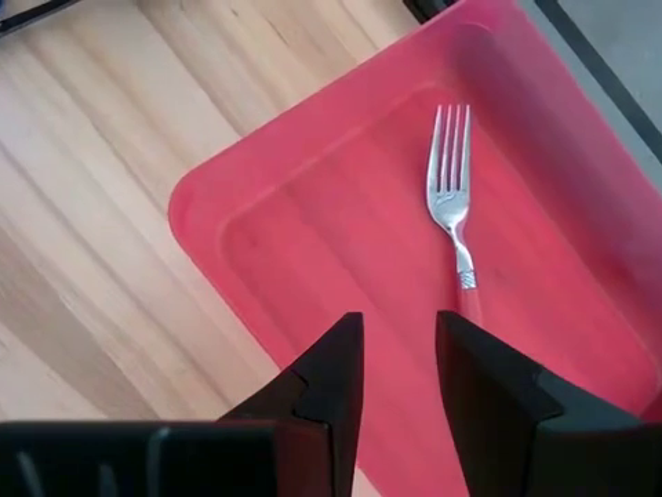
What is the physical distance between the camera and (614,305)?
25.7 cm

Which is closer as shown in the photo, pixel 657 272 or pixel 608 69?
pixel 657 272

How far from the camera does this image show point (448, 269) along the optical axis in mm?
246

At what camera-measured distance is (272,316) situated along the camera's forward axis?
0.752ft

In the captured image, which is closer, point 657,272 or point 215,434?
point 215,434

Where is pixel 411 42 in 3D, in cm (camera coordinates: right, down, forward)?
(3.7, -9.3, 20.0)

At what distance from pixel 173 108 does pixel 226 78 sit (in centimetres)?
3.3

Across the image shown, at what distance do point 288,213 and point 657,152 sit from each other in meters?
1.508

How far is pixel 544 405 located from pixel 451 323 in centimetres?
3.6

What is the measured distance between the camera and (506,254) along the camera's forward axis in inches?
9.93

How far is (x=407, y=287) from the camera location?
24.2cm

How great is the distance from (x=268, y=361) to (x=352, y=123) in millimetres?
134

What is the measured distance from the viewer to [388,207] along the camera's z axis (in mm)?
246

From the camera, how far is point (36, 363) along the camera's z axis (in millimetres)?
211

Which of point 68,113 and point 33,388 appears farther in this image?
point 68,113

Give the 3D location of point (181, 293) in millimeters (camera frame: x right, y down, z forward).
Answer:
(-73, 22, 225)

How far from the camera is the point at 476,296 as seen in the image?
0.788ft

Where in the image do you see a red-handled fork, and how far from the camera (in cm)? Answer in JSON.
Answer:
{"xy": [453, 207], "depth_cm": 24.7}

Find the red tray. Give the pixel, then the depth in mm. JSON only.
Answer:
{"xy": [337, 207], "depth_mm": 242}
